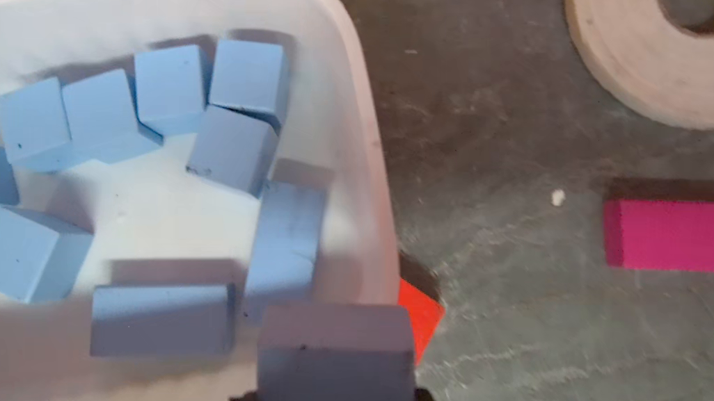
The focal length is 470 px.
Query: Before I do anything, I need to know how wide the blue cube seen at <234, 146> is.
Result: 3.4 cm
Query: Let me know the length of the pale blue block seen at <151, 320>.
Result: 6.2 cm
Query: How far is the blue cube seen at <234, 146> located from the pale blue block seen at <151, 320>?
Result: 8.0 cm
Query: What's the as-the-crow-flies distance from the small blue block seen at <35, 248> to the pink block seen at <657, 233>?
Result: 26.9 cm
